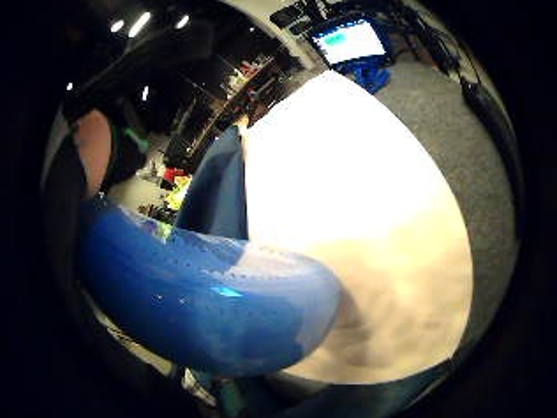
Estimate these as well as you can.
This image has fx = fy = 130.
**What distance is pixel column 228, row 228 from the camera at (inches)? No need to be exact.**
It's roughly 7 in from the lens.

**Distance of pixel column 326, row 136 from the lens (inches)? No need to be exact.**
Depth: 5 in.

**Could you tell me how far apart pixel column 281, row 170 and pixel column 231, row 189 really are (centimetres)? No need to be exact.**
Close to 9 cm.

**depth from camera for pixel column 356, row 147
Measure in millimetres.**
Depth: 94 mm.

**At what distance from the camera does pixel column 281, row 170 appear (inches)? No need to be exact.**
6 in, roughly.

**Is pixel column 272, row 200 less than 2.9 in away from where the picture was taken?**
no

